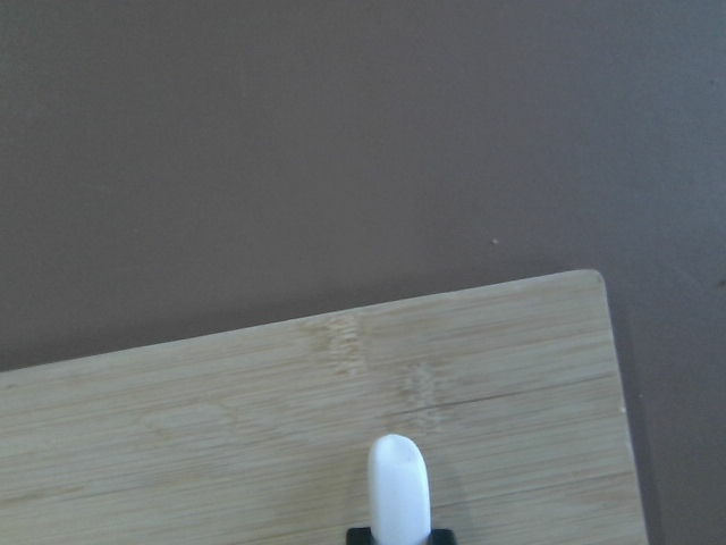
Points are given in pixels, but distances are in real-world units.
Report the point-to-point distance between point [259, 374] and point [378, 219].
66 millimetres.
Give the depth of point [259, 374] relative to the camera.
167 millimetres.
Could you tell me how far apart point [118, 167] and point [70, 219] really are?
25 millimetres.
What distance separates point [428, 40] from point [175, 117]?
94 millimetres.
Point [378, 219] is how far from the camera?
186 millimetres.
In this photo, does point [175, 117] lie less than 90 millimetres from the point the shot was taken from? Yes or no?
No.
